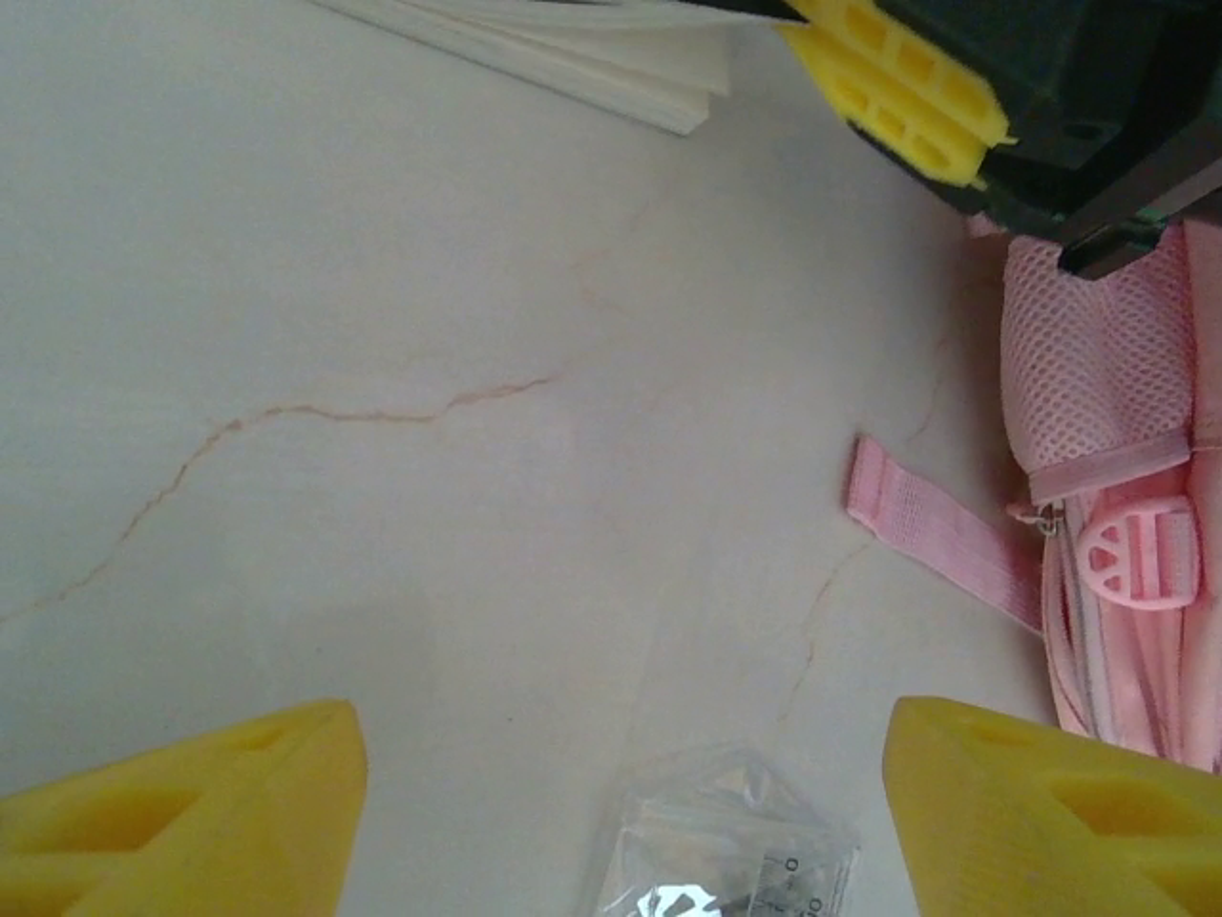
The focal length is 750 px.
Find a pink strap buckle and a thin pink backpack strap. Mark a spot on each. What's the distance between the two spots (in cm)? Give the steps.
Pink strap buckle: at (1138, 553), depth: about 22.1 cm
Thin pink backpack strap: at (913, 516), depth: about 23.7 cm
Gap across the image: about 6.1 cm
Depth gap = 23.7 - 22.1 = 1.6 cm
Total distance = sqrt(gap across the image^2 + depth gap^2) = sqrt(6.1^2 + 1.6^2) = 6.3 cm
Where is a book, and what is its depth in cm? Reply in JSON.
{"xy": [646, 62], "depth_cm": 19.1}
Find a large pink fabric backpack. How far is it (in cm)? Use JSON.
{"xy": [1110, 362], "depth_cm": 22.5}
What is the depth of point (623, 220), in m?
0.19
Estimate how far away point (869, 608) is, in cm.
22.4
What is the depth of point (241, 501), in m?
0.14
